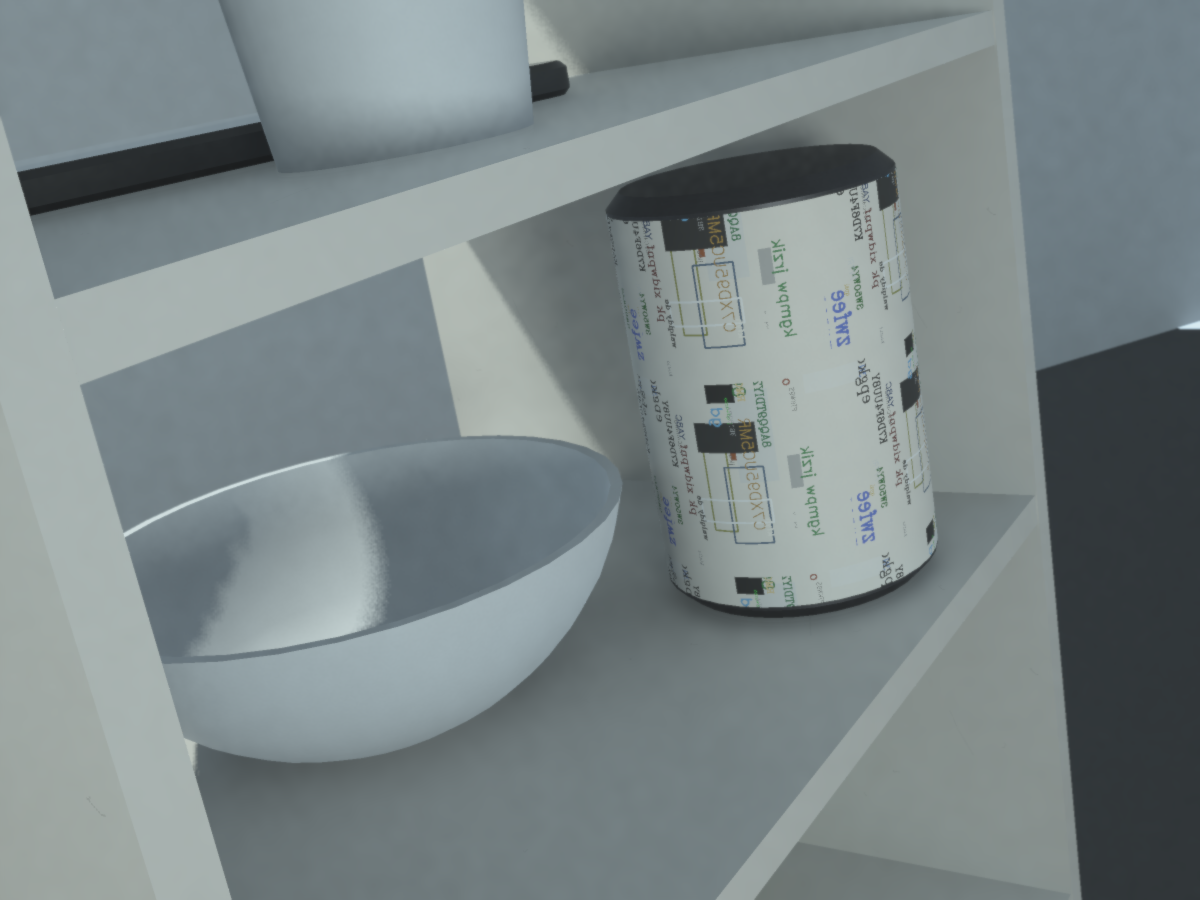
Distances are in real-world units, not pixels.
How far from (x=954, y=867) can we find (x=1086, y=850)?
1.771m

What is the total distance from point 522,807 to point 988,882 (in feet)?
0.755

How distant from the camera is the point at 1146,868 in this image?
2.011 metres

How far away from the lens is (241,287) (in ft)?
0.521

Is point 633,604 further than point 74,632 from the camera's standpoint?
Yes

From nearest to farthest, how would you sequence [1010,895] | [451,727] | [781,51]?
[451,727] < [781,51] < [1010,895]

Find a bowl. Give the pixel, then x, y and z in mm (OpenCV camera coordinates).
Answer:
(367, 573), at (-66, 35, 401)

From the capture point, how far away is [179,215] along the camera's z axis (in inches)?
8.11

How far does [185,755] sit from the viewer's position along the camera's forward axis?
0.153 m

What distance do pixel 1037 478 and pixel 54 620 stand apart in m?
0.324

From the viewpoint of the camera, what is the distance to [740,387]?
0.339 metres

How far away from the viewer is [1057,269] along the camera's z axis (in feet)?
14.213

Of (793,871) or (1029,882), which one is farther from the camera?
(793,871)

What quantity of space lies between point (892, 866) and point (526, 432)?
19.6cm

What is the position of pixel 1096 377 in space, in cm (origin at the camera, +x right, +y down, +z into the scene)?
(148.6, -21.7, 421.3)

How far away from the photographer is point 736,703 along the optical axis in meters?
0.322

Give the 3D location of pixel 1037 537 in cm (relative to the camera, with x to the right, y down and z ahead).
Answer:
(12.9, 2.6, 41.3)

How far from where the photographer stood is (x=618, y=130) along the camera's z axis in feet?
0.729
